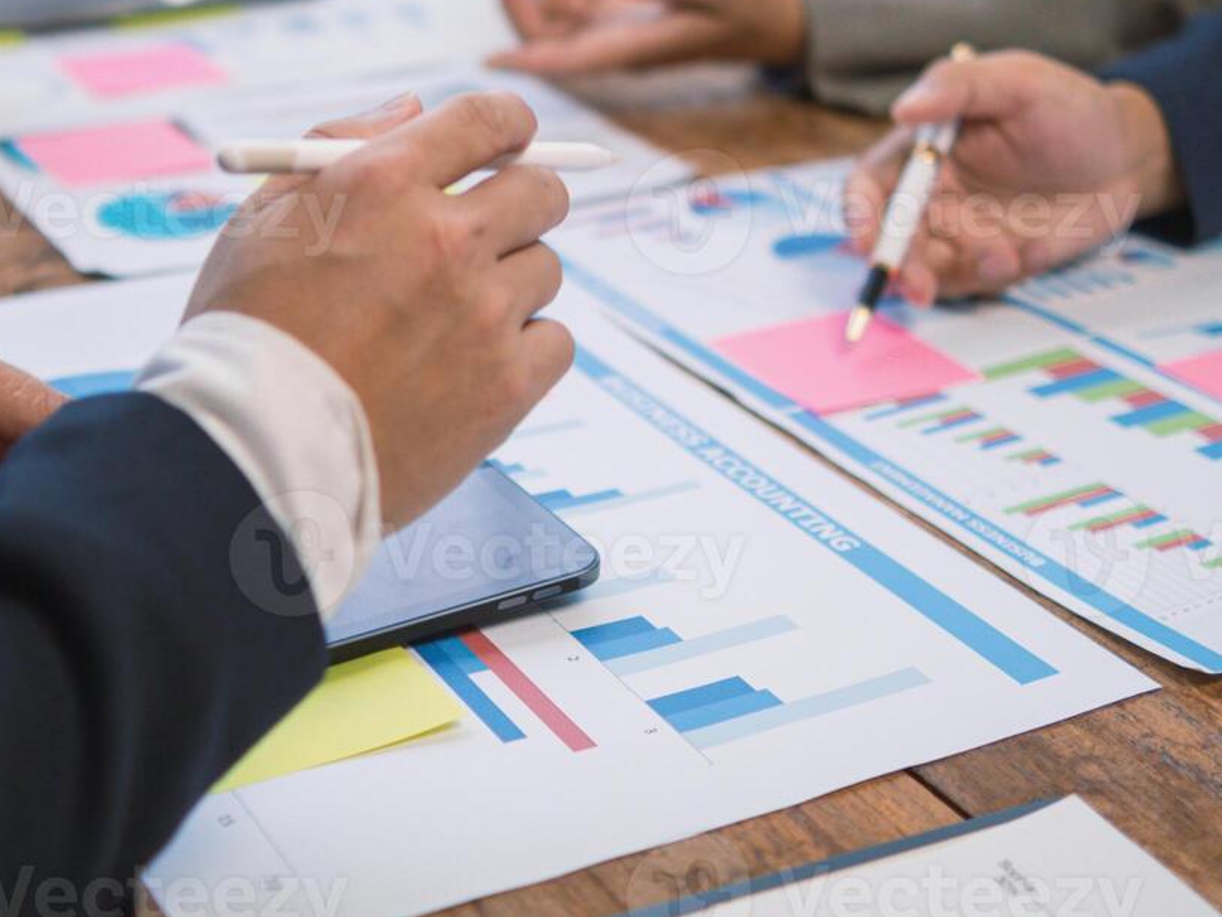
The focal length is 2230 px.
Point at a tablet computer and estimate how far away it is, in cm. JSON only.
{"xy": [380, 612], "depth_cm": 61.5}
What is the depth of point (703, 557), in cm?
65.6
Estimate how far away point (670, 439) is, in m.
0.72
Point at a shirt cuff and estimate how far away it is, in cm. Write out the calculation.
Pixel: (281, 437)
Edge pixels: (195, 317), (370, 561)
Size in the image = √((370 − 195)² + (561 − 317)²) = 300 px
Real size ≈ 7.2 cm
Depth = focal length × real size ÷ size in the image = 2230 × 7.2 ÷ 300 = 53.5 cm
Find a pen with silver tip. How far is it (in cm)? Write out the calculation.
Pixel: (905, 213)
Edge pixels: (851, 344), (971, 47)
Size in the image = √((971 − 851)² + (344 − 47)²) = 320 px
Real size ≈ 11.7 cm
Depth = focal length × real size ÷ size in the image = 2230 × 11.7 ÷ 320 = 81.5 cm
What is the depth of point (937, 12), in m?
1.01
